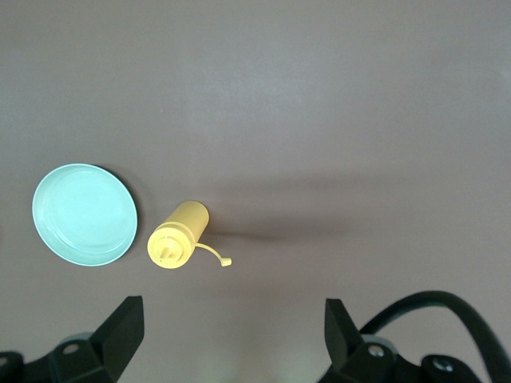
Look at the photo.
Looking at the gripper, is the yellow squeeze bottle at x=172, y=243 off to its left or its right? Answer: left
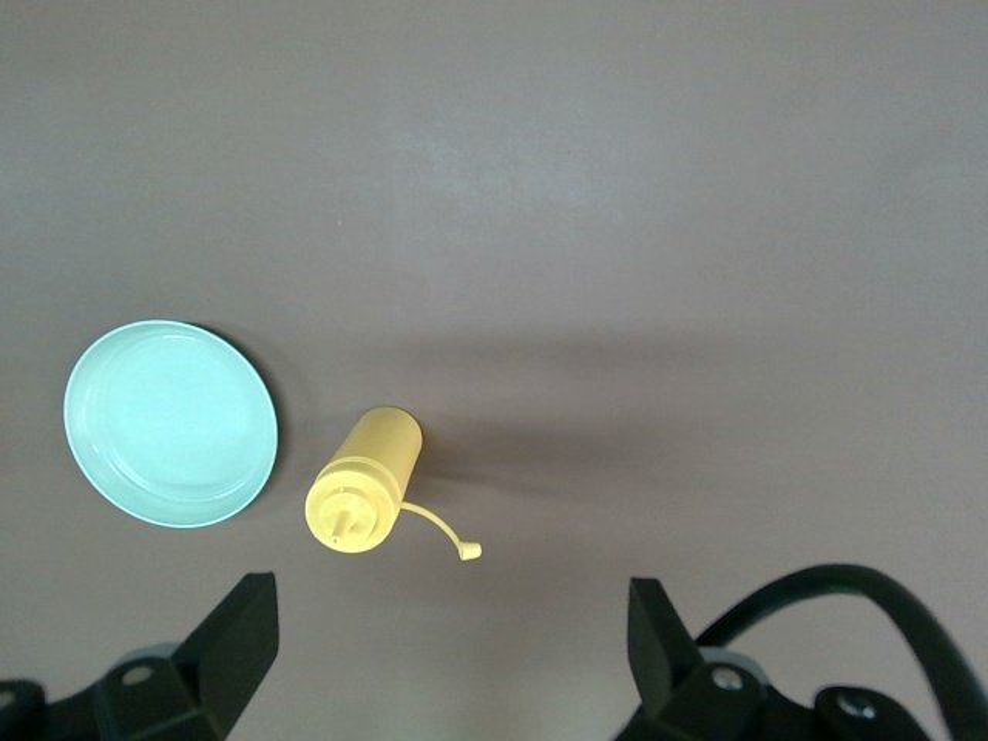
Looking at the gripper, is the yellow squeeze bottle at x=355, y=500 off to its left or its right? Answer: left
